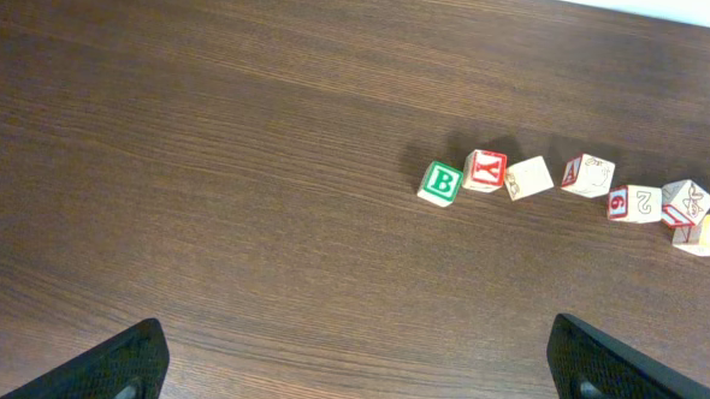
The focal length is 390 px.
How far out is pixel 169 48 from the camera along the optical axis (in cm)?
40.6

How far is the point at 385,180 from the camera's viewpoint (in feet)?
1.251

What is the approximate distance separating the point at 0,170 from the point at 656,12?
2.247ft

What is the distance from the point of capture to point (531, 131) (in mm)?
387

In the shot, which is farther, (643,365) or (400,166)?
(400,166)

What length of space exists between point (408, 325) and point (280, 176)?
0.611 ft

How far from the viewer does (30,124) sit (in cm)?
39.4

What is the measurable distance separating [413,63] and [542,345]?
0.987 feet

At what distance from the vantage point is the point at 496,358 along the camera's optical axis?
0.355m

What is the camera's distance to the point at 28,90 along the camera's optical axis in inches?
15.75

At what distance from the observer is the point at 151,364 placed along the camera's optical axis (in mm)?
89

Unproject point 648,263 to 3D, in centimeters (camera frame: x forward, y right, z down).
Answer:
(36.6, 28.1, 6.2)

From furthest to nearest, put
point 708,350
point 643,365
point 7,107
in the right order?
point 7,107 → point 708,350 → point 643,365

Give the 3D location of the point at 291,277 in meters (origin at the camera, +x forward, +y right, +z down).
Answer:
(0.368, -0.059, 0.073)

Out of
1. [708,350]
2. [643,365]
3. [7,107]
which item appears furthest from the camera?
[7,107]

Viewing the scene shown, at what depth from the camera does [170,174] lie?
0.384 meters

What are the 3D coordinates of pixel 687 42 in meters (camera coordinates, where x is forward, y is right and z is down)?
(0.400, 0.348, -0.164)

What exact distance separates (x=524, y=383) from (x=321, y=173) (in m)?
0.271

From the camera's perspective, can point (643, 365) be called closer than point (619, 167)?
Yes

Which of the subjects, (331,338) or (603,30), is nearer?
(331,338)

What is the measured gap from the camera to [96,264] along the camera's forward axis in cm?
37.1

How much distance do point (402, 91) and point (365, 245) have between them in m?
0.159

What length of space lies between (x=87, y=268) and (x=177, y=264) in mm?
86
